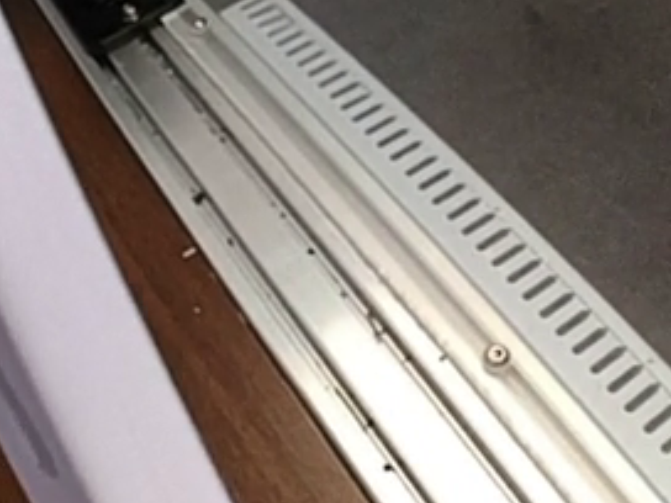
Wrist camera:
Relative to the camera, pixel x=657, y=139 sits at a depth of 39.0 centimeters.
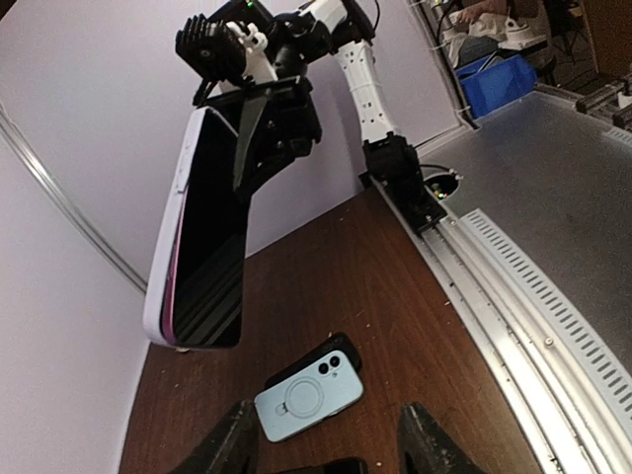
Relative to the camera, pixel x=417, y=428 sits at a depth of 7.6 centimeters.
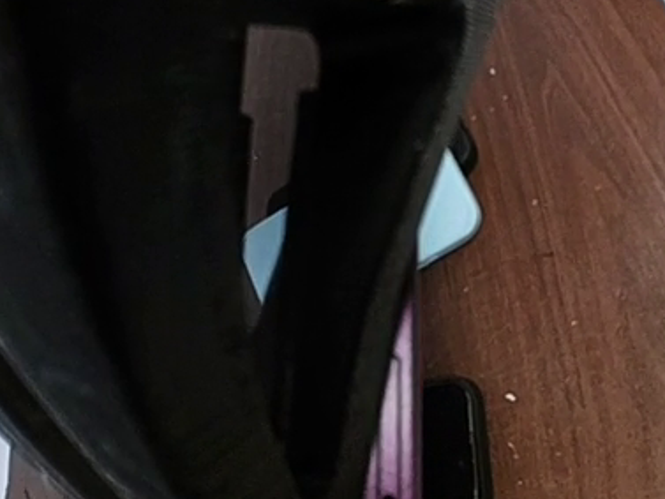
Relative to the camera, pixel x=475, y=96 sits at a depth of 36.3 centimeters.
